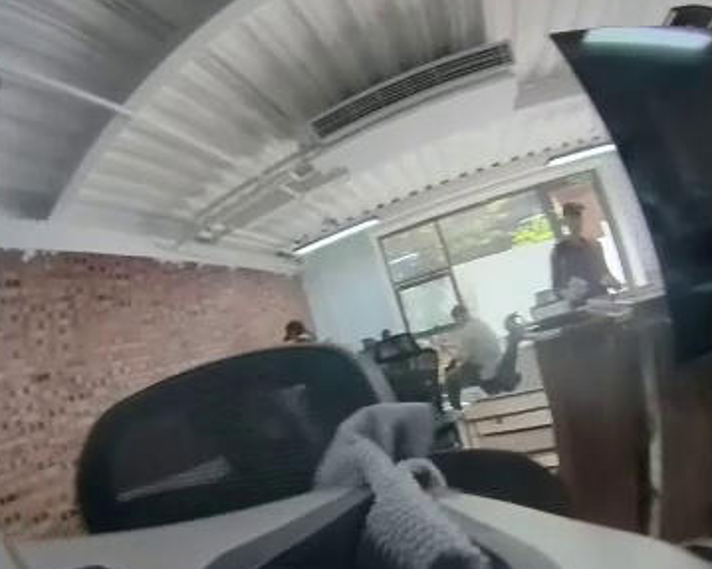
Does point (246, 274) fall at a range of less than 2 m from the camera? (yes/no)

No

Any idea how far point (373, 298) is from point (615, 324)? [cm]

That's roughly 349.4 cm.

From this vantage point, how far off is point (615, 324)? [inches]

Maybe 25.9 in.

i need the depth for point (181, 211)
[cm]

Approximately 279.5 cm.

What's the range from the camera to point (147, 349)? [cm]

Looks like 218.4 cm.

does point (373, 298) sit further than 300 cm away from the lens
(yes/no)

Yes

